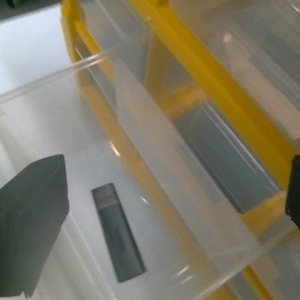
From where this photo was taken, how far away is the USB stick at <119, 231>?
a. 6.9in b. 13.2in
a.
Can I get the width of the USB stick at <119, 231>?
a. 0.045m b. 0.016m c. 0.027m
b.
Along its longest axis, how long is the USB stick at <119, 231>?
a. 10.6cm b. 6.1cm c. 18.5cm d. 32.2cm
b.
